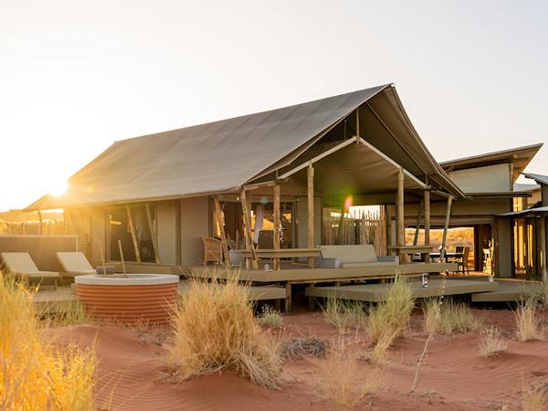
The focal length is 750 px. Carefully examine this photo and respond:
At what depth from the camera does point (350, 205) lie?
755 inches

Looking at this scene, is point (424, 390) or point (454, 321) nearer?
point (424, 390)

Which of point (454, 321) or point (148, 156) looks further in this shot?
point (148, 156)

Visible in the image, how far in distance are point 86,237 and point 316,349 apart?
411 inches

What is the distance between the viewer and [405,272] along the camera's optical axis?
15.2 metres

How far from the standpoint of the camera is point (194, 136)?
1777 cm

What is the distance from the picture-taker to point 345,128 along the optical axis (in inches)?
600

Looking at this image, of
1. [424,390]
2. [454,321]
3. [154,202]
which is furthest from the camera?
[154,202]

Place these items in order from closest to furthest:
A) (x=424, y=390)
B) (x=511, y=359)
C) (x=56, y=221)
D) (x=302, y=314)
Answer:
(x=424, y=390)
(x=511, y=359)
(x=302, y=314)
(x=56, y=221)

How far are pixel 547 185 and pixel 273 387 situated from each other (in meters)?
14.9

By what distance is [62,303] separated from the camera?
9.75 meters

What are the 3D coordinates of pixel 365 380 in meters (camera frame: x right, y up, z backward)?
(0.78, -1.51, -6.54)

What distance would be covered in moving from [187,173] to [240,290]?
8584mm

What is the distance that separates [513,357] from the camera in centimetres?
830

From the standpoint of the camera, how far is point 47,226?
714 inches

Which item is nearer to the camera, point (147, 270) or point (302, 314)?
point (302, 314)

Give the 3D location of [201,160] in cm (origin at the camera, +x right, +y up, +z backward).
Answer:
(-154, 96, -1566)

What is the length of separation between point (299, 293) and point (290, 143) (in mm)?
2950

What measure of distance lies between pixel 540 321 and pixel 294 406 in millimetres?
7735

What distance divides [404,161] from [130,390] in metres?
11.6

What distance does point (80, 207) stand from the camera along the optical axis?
17.0 m

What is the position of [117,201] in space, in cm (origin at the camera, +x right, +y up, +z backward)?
(-321, 8, -1503)

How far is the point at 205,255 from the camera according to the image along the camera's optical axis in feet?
46.9
